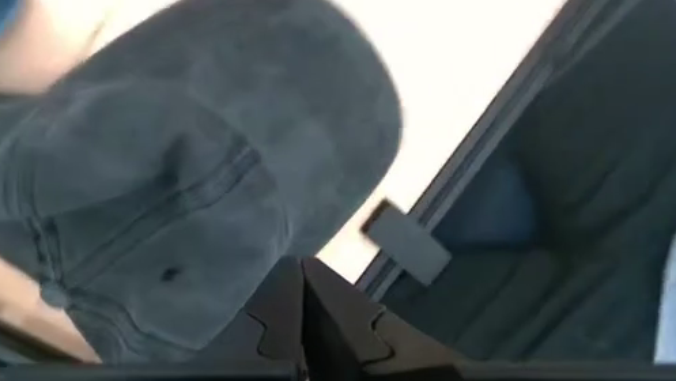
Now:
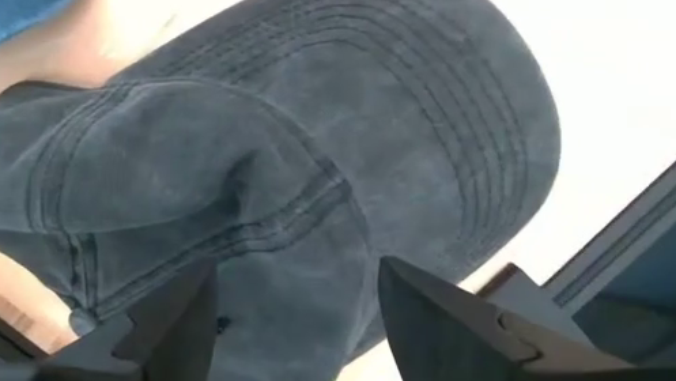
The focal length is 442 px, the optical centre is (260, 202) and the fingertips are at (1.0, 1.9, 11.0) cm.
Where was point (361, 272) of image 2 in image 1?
[274, 215]
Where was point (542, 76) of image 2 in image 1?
[382, 61]
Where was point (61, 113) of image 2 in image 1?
[18, 118]
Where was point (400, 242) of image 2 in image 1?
[298, 193]
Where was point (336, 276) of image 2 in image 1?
[256, 219]
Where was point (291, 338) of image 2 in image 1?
[227, 269]
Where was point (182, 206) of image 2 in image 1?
[133, 181]
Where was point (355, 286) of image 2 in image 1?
[271, 226]
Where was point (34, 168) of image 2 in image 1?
[8, 165]
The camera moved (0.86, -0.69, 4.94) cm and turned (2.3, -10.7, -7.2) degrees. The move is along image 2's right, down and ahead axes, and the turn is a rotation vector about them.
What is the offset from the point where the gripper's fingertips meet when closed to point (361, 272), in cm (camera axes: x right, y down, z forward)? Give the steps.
Match in image 1: (274, 215)
Lens distortion: small
With the camera's turn undone = (274, 215) rotated by (-2.3, 10.7, 7.2) degrees = (355, 240)
Disparity in y = 240 − 272 = -32 px
Pixels from centre = 240 − 202 = 38 px
Depth = (focal length × move down − pixels from centre × move ahead) / disparity = (442 × (-0.69) − 38 × 4.94) / (-32) = (-304.98 − 187.72) / (-32) = -492.7 / (-32) = 15.4 cm
Right of the camera = (x − centre x) × depth / focal length = (361 − 260) × 15.4 / 442 = 3.5 cm
Down from the camera = (y − centre y) × depth / focal length = (272 − 202) × 15.4 / 442 = 2.4 cm
Offset = (right, down, depth) − fingertips = (3.5, 2.4, 15.4) − (1.0, 1.9, 11.0) = (2.5, 0.5, 4.4) cm
Between the fingers? no
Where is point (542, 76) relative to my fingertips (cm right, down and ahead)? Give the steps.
Match in image 1: (382, 61)
Lens distortion: small
With the camera's turn undone = (382, 61) rotated by (-2.3, 10.7, 7.2) degrees = (492, 93)
Disparity in x = 492 − 542 = -50 px
Pixels from centre = 492 − 260 = 232 px
Depth = (focal length × move right − pixels from centre × move ahead) / disparity = (442 × 0.86 − 232 × 4.94) / (-50) = (380.12 − 1146.08) / (-50) = -765.96 / (-50) = 15.3 cm
Right of the camera = (x − centre x) × depth / focal length = (542 − 260) × 15.3 / 442 = 9.8 cm
Down from the camera = (y − centre y) × depth / focal length = (76 − 202) × 15.3 / 442 = -4.4 cm
Offset = (right, down, depth) − fingertips = (9.8, -4.4, 15.3) − (1.0, 1.9, 11.0) = (8.8, -6.3, 4.3) cm
Between the fingers? no
